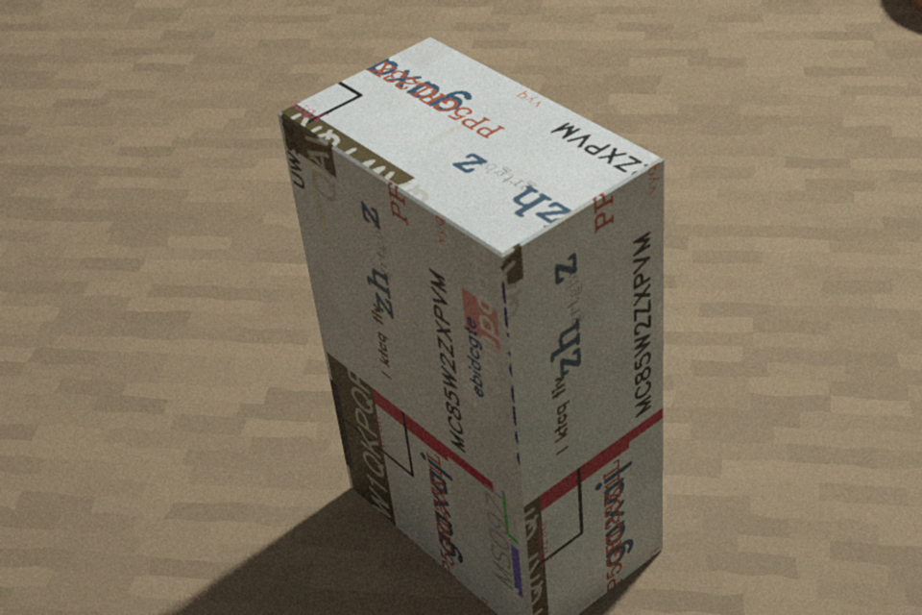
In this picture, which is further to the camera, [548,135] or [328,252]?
[328,252]

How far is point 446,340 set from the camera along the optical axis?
43.5cm

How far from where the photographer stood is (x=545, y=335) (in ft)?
1.361

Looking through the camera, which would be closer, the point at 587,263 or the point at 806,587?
the point at 587,263

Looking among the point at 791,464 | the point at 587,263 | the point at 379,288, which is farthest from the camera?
the point at 791,464

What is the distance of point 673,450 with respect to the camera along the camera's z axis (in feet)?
1.831

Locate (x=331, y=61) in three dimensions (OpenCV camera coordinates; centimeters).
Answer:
(-7.1, -13.5, 80.5)

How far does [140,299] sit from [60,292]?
40 mm

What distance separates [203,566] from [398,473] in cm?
8.3

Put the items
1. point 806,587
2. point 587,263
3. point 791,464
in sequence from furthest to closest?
point 791,464 → point 806,587 → point 587,263

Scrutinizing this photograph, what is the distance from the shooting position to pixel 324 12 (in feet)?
2.785

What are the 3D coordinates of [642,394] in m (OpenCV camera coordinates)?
(0.057, 0.028, 0.464)

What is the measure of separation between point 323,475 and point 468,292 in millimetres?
178

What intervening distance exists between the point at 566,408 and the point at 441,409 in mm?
44

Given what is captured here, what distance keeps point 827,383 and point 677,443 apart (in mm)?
68

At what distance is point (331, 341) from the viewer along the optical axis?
503 millimetres

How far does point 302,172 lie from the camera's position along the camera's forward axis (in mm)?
457

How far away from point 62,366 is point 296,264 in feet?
0.371

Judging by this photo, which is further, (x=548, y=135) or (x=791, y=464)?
(x=791, y=464)

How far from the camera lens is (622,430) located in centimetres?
46.6

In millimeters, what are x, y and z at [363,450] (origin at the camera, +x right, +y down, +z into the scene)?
(-35, 52, 529)

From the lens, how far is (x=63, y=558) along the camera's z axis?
542mm

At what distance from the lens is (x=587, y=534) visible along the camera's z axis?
1.578 feet
